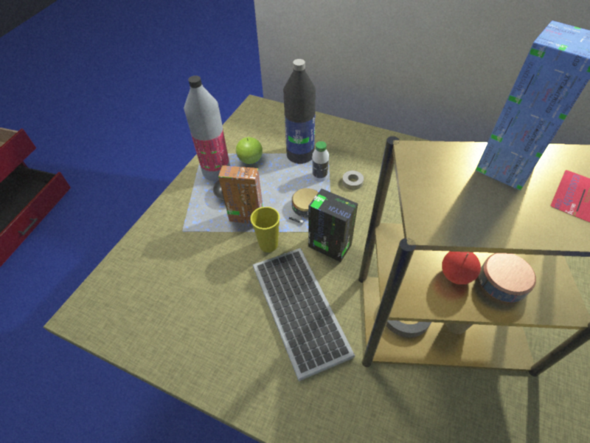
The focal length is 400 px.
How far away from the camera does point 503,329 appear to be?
86.9 centimetres

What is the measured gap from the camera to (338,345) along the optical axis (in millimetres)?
848

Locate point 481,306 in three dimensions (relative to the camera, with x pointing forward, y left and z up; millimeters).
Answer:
(676, -318, -145)

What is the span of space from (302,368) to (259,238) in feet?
1.050

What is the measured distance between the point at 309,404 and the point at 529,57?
69.1 centimetres

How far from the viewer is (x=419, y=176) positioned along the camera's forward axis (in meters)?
0.578

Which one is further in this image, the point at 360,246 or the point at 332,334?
the point at 360,246

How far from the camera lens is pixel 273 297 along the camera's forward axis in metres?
0.924

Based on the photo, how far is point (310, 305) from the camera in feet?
2.992

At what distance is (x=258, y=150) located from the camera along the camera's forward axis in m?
1.187

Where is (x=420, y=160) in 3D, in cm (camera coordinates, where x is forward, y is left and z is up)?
(59.9, -19.0, 9.2)

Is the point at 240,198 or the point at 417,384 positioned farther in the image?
the point at 240,198

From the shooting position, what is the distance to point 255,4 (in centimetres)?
132.1

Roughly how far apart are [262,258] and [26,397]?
118.0 centimetres

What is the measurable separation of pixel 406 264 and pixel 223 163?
75.9cm

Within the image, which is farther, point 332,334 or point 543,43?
point 332,334

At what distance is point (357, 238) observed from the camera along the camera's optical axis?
1.046 m
